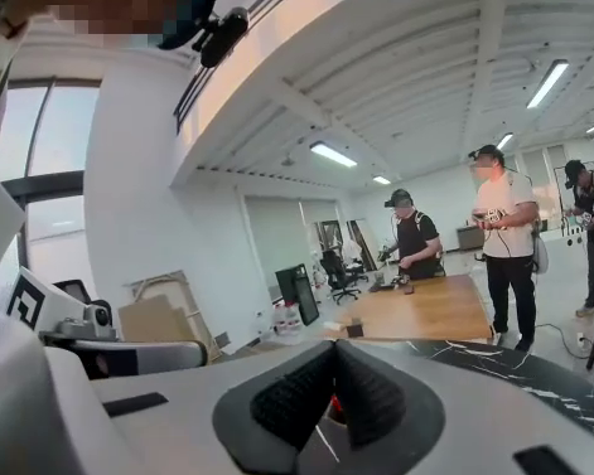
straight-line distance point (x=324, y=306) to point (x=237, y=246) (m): 2.2
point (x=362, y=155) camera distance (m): 3.8
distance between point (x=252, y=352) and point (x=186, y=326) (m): 1.0
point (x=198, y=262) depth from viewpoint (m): 2.8
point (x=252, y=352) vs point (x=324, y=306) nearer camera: point (x=252, y=352)
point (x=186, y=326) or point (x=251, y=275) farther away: point (x=251, y=275)
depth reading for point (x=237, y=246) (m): 3.4
